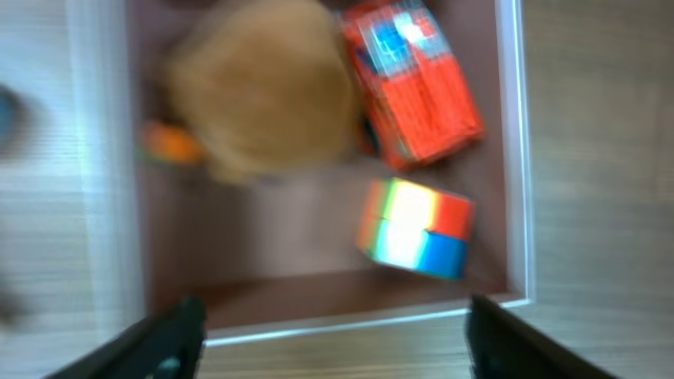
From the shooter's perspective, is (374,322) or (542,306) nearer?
(374,322)

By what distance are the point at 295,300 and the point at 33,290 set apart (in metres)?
0.17

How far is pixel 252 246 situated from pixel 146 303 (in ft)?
0.26

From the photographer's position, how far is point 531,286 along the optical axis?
0.27 metres

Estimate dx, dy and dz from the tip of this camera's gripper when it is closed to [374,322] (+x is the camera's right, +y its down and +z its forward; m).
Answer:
(0.027, 0.063, 0.155)

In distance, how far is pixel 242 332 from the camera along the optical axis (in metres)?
0.24

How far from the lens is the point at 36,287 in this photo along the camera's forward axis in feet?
0.71

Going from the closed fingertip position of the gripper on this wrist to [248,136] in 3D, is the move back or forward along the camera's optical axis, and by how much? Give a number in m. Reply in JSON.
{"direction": "forward", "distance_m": 0.080}

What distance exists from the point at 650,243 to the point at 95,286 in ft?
1.41

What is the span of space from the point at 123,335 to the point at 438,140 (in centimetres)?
16.0

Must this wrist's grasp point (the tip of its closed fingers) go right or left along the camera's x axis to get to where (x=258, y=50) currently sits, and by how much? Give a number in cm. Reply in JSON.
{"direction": "left", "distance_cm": 3.6}

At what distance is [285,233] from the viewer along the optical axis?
0.787ft

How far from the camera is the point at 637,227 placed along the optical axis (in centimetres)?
28.4

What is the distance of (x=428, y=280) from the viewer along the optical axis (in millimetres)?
256

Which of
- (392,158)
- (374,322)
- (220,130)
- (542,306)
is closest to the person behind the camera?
(220,130)

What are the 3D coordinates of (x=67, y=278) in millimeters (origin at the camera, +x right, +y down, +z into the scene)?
(-176, 57, 220)

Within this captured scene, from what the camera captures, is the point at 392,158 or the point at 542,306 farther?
the point at 542,306

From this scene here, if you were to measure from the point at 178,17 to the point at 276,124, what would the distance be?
0.13 metres

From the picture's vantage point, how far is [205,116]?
0.18 metres

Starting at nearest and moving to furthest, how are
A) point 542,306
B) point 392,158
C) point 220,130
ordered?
point 220,130, point 392,158, point 542,306

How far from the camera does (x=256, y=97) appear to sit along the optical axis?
16.3cm

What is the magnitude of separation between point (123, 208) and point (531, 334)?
0.785 ft

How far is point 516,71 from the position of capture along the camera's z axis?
10.48 inches

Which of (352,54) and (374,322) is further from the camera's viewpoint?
(374,322)

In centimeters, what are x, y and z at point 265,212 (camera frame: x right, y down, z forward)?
(-5.0, 1.5, 23.7)

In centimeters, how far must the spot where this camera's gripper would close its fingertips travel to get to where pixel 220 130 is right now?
12.0

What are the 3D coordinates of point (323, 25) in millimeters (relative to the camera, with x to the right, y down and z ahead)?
(-7, -78, 162)
